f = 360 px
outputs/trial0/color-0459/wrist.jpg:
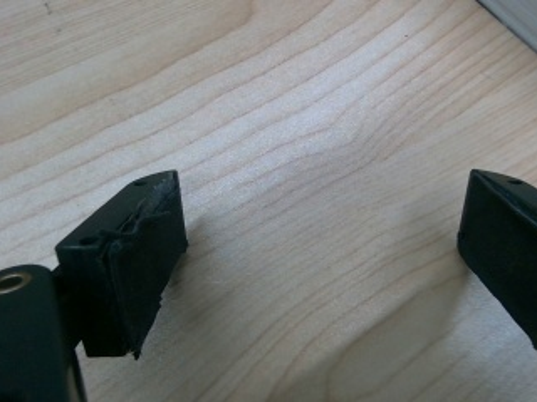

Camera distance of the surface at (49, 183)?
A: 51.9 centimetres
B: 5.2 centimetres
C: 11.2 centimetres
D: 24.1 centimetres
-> C
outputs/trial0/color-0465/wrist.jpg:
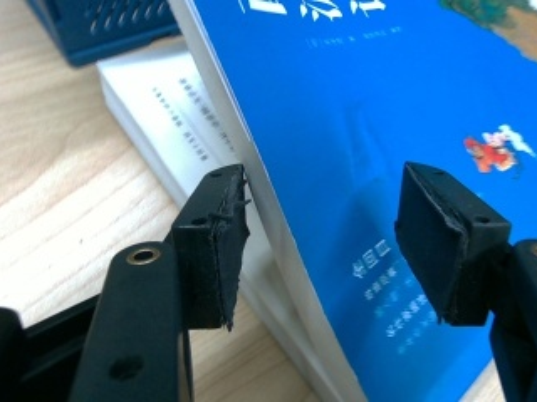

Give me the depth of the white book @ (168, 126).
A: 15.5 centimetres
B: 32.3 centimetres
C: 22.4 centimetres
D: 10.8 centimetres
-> A
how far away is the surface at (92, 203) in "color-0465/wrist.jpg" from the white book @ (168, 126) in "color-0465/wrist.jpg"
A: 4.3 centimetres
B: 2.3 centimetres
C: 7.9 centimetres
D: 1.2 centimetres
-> A
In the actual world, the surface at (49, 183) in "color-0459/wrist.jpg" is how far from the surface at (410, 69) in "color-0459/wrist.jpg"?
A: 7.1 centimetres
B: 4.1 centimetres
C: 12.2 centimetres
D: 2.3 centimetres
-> C
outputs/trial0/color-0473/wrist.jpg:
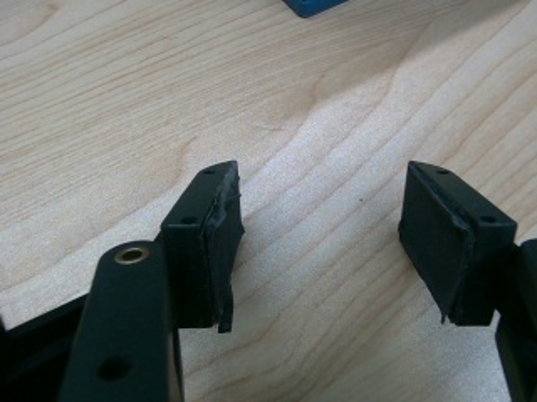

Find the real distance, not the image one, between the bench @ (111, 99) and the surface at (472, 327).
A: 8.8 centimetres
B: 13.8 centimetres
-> B
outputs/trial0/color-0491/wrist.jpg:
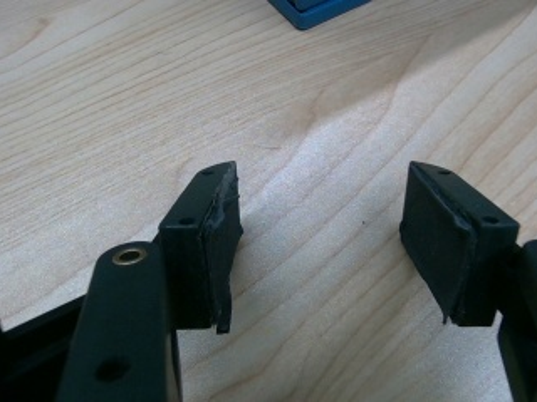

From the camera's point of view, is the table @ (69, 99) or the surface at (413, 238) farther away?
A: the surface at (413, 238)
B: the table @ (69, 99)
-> B
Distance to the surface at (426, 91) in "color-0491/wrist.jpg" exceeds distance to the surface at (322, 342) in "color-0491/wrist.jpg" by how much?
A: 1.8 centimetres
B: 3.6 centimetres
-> B
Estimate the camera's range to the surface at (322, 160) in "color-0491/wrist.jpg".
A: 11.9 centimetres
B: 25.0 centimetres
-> A
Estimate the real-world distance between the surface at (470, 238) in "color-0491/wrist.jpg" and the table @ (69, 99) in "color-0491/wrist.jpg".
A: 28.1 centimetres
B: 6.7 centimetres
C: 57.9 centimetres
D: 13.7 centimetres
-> D
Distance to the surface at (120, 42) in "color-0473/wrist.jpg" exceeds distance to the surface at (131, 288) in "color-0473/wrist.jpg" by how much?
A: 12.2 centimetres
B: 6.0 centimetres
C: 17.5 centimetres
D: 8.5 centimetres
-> D
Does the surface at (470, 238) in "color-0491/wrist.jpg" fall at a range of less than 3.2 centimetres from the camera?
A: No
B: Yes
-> A
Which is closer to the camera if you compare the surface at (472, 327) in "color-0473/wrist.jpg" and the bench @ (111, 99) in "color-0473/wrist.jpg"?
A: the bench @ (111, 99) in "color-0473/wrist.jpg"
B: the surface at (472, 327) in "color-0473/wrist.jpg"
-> B
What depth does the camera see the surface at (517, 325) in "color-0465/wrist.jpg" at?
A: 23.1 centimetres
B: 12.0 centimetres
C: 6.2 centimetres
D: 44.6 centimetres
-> C
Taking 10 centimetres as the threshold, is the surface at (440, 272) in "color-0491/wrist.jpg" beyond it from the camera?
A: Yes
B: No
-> B
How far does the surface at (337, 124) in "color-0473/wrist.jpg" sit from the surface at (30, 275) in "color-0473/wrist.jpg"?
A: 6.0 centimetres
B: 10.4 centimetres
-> B
